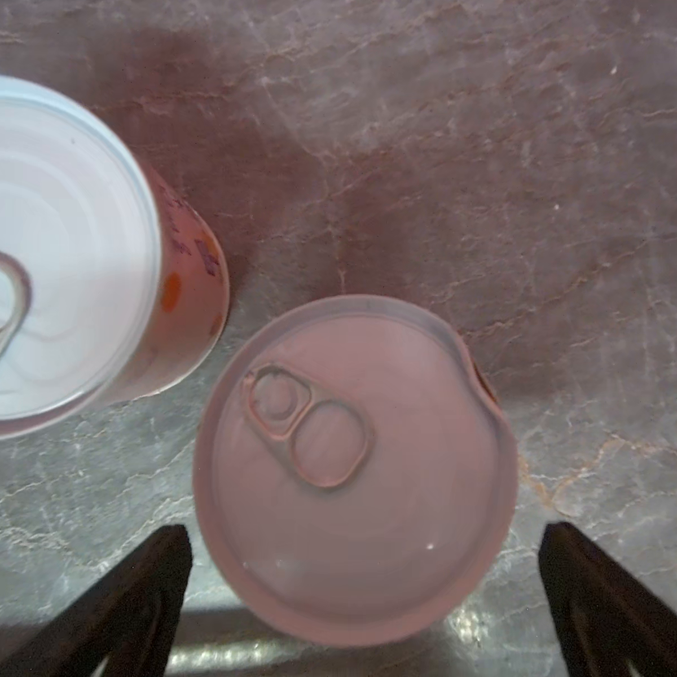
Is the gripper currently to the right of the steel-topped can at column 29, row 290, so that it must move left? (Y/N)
Y
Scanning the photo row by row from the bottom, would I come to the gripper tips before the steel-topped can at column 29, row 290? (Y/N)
Y.
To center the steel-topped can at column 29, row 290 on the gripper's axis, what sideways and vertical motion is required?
Move the gripper 7.5 centimetres left and 5.8 centimetres up.
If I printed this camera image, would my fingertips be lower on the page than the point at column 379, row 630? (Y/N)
N.
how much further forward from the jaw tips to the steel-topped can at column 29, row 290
About 1.7 centimetres along the axis.
